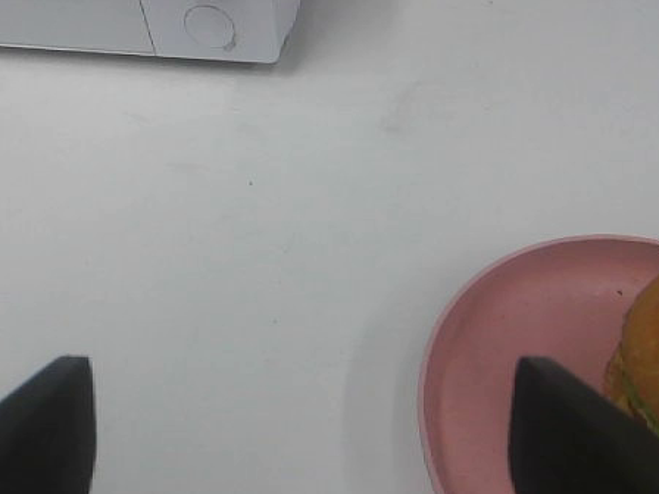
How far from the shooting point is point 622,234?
439 mm

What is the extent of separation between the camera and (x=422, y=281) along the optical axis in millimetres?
423

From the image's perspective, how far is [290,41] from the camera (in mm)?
560

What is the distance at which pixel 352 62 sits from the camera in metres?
0.542

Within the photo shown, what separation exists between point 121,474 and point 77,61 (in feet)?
1.089

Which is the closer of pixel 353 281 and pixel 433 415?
pixel 433 415

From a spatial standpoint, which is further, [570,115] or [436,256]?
[570,115]

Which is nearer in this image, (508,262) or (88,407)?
(88,407)

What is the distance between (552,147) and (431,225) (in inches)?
4.10

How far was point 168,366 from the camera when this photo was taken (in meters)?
0.398

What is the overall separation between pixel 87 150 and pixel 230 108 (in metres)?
0.103

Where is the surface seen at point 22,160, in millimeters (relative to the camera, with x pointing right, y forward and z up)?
(-209, 495, 59)

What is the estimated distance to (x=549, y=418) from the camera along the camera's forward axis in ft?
0.354

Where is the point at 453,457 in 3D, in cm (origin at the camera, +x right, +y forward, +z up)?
(5.9, 35.9, -10.0)

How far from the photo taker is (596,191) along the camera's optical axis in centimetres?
45.9

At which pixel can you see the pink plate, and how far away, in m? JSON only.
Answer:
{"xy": [524, 331], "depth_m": 0.399}

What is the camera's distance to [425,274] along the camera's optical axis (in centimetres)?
42.6

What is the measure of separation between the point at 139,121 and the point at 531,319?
0.296 meters
